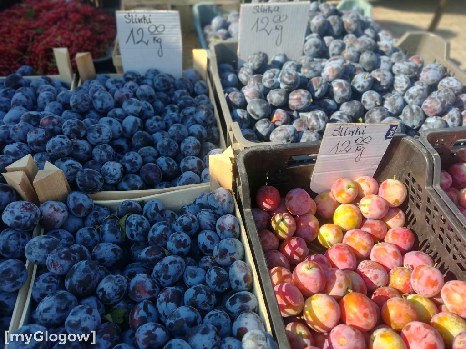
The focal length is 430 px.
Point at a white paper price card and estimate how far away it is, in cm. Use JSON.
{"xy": [350, 152], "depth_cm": 65.7}
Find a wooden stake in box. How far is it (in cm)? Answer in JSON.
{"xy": [51, 183], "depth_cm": 59.9}
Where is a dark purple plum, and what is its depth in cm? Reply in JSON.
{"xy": [182, 321], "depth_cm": 51.7}
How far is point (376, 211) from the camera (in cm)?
63.9
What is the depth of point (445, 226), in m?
0.589
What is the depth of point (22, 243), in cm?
56.7
